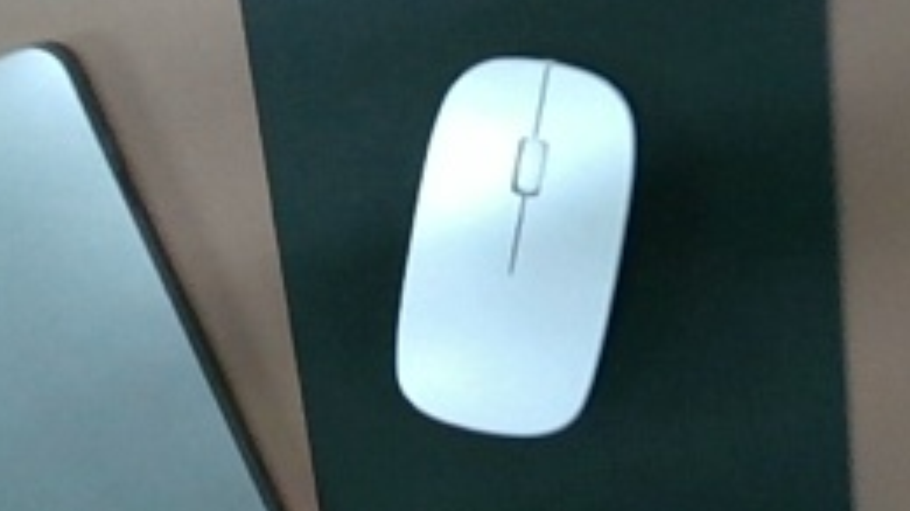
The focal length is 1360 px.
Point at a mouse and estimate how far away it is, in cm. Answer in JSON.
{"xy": [533, 141], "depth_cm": 38.2}
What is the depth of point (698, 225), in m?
0.391
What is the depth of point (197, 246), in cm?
40.2
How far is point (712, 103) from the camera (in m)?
0.383
